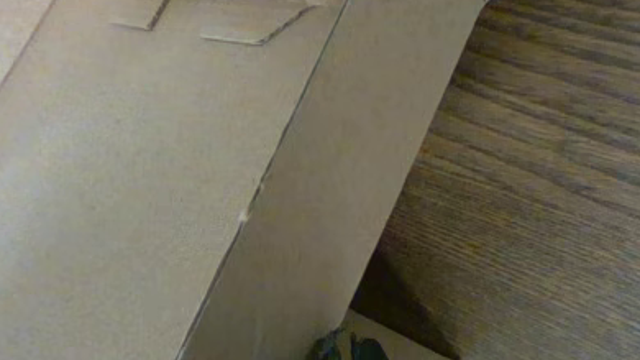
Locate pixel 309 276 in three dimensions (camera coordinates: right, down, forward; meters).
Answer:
(-0.002, 0.017, 0.096)

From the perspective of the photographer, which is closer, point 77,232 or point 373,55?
point 373,55

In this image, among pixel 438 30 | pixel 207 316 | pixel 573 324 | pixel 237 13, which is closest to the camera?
pixel 207 316

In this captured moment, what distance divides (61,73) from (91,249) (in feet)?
0.260

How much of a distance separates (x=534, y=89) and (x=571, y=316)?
5.8 centimetres

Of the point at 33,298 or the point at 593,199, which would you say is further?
the point at 33,298

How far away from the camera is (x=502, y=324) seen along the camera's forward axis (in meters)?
0.147

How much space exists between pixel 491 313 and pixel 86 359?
0.105 m

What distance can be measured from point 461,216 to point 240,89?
0.227 ft

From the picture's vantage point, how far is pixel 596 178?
118 mm

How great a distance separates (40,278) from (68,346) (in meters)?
0.026

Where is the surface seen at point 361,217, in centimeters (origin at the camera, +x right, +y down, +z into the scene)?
(0.8, 0.7, 10.4)

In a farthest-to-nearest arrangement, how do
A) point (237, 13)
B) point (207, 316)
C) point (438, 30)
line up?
point (237, 13) → point (438, 30) → point (207, 316)

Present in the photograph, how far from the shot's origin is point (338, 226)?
0.324 ft

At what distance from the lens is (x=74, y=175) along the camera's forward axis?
0.161 m

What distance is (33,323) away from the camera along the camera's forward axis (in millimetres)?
143

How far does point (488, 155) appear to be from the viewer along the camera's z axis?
0.444 feet

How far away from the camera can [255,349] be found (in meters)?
0.090

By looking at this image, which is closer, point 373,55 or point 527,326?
point 373,55

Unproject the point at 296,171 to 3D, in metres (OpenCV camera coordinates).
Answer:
(-0.004, -0.001, 0.086)

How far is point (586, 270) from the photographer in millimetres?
126

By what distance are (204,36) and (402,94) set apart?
78 millimetres

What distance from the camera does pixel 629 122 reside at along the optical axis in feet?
0.361
